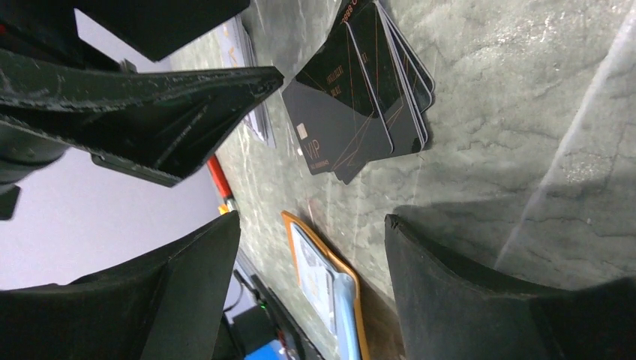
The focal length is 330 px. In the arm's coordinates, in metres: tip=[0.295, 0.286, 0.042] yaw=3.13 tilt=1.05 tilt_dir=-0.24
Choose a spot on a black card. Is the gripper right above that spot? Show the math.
Black card: pixel (340, 130)
Spot straight below the gripper: (368, 195)
Offset right in the picture ≈ -0.022 m
Offset up in the picture ≈ 0.027 m
Picture right, in the arm's axes = (cos(yaw), sin(yaw)) = (cos(3.13), sin(3.13)) = (-1.000, 0.012)
Picture up, in the arm's axes = (-sin(yaw), cos(yaw)) = (-0.012, -1.000)
Move = offset right × picture right + offset up × picture up = -0.022 × (-1.000, 0.012) + 0.027 × (-0.012, -1.000) = (0.022, -0.027) m
New position = tip + move = (0.295, 0.286) + (0.022, -0.027) = (0.317, 0.259) m
Length of the move = √(0.022² + (-0.027)²) = 0.035 m
Lined up (within 0.02 m)? 0.035 ≥ 0.02, so no
